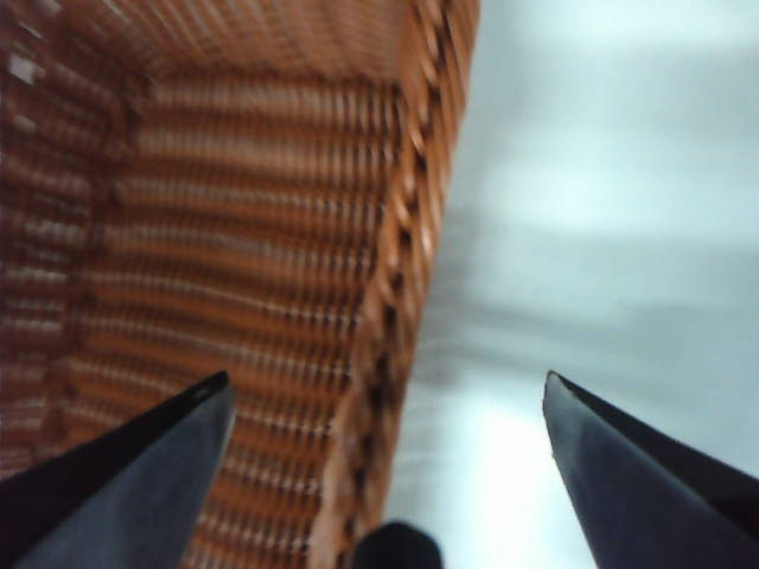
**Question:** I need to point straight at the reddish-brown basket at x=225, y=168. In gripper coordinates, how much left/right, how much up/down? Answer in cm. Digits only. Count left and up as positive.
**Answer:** +6.9, +3.5

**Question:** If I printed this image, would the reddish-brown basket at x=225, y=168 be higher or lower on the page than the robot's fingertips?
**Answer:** higher

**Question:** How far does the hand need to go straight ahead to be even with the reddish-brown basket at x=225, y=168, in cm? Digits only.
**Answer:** 11.5

